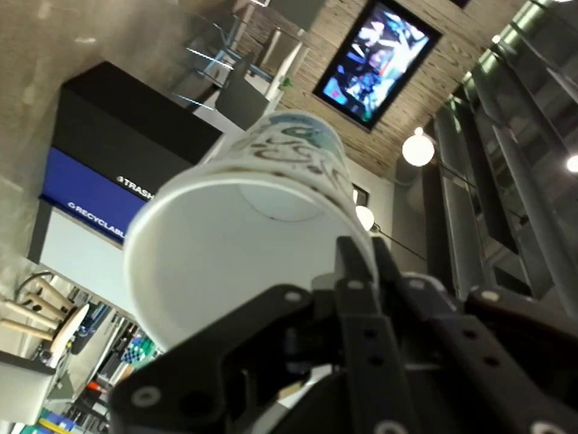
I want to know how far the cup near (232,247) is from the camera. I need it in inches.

8.5

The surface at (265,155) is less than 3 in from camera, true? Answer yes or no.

No

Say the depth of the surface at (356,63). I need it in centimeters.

389.1

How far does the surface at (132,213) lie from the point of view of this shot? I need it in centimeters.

229.6

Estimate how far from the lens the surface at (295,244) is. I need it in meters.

0.229

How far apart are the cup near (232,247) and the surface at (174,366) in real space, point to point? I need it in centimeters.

12.6

